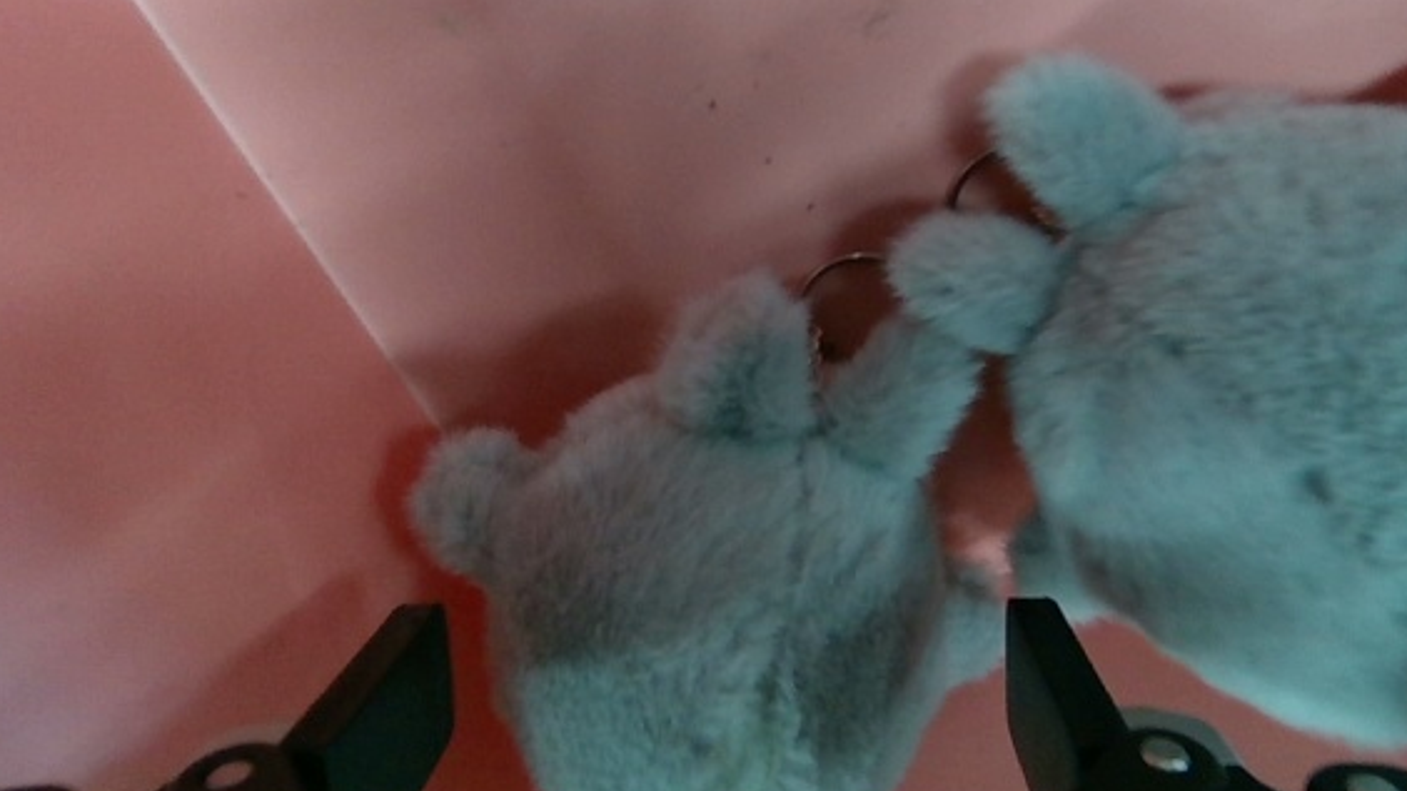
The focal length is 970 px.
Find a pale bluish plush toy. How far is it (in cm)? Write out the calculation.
Position in the image: (732, 615)
Endpoints: (505, 706), (924, 496)
Apparent size = sqrt((924 - 505)^2 + (706 - 496)^2) = 469 px
Actual size: about 7.6 cm
Distance from the camera = focal length * actual size / apparent size = 970 * 7.6 / 469 = 15.7 cm
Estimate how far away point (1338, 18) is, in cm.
15.2
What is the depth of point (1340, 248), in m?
0.120
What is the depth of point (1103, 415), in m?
0.133
